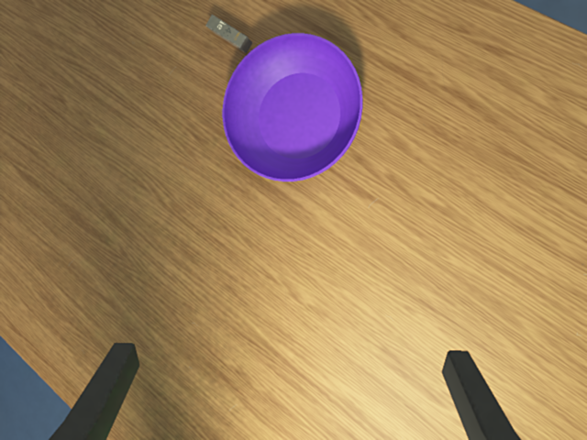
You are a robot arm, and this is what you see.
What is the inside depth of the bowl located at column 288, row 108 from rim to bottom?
35mm.
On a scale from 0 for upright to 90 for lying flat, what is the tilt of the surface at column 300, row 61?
52°.
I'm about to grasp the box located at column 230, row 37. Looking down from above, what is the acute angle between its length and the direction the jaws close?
34°.
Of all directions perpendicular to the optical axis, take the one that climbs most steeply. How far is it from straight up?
73°.
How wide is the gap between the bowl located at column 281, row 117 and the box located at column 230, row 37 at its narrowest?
31mm.
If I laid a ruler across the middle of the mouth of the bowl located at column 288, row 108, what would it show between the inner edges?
147mm.
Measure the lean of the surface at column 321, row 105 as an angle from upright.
90°.
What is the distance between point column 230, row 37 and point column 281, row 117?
109mm.
